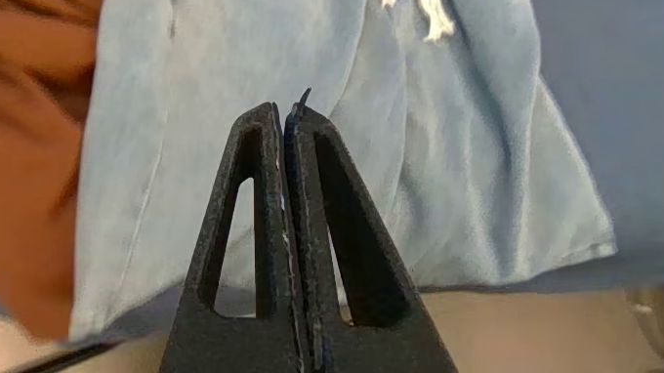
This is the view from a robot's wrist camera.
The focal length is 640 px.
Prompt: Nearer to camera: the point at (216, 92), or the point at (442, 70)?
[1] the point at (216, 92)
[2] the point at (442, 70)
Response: [1] the point at (216, 92)

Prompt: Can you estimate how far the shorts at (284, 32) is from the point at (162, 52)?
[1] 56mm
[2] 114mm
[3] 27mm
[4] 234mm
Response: [2] 114mm

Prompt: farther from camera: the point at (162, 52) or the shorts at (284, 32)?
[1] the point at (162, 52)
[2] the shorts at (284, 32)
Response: [2] the shorts at (284, 32)

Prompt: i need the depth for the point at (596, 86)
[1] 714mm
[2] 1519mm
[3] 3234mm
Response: [1] 714mm

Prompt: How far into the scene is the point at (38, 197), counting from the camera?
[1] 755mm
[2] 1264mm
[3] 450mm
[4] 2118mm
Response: [3] 450mm

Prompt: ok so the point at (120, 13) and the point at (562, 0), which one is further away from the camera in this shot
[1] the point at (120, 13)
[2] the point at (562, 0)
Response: [2] the point at (562, 0)

